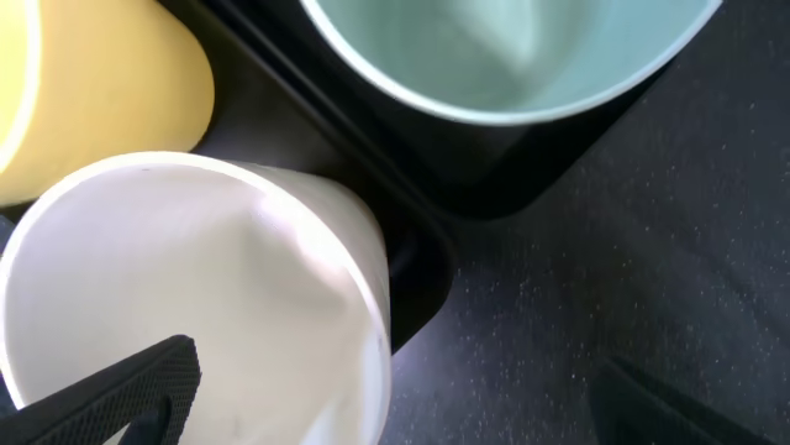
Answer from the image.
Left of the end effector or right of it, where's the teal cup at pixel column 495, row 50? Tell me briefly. My answer: right.
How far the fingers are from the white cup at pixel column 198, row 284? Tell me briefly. Approximately 86 millimeters.
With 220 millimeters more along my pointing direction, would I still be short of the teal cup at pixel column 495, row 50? no
